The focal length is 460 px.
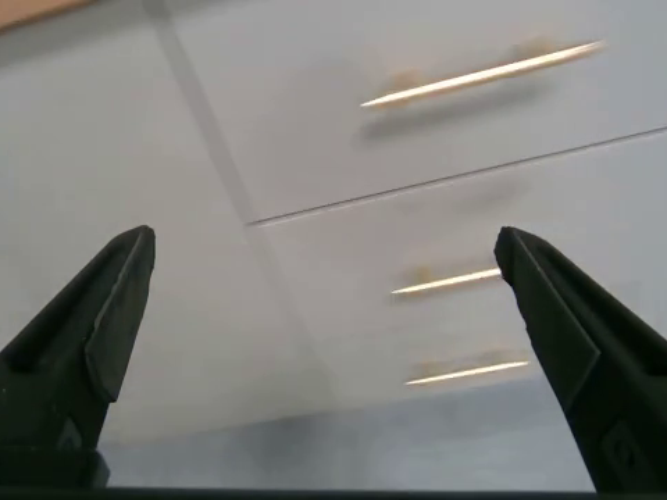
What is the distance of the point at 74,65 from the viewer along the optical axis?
0.958 feet

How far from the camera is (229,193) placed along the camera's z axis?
15.32 inches

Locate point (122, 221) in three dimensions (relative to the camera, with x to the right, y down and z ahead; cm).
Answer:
(-19.2, -2.6, 39.7)

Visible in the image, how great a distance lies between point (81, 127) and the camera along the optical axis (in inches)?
12.76

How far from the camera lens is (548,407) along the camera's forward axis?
0.770 meters

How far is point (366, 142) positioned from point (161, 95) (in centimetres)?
16.1

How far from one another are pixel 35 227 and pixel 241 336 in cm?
25.9

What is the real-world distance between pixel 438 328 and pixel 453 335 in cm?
2.9

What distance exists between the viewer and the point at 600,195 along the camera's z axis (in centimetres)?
45.3

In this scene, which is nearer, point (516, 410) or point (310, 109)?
point (310, 109)

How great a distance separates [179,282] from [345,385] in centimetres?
31.3

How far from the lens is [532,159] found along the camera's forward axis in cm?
41.0

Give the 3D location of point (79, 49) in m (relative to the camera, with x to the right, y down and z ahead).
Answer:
(-0.167, -0.133, 0.284)

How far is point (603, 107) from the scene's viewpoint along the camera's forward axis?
381 mm

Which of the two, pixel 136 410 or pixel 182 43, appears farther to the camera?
pixel 136 410

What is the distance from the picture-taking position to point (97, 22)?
0.891 ft

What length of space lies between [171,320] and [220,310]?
59mm

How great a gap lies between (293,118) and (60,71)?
166 millimetres

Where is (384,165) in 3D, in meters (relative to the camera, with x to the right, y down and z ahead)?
(0.042, -0.071, 0.391)

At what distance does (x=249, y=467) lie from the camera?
80.5 centimetres

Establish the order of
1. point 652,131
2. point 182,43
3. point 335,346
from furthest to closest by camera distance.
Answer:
1. point 335,346
2. point 652,131
3. point 182,43

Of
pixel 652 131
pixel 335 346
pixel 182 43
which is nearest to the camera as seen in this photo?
pixel 182 43

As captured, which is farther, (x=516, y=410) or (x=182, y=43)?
(x=516, y=410)
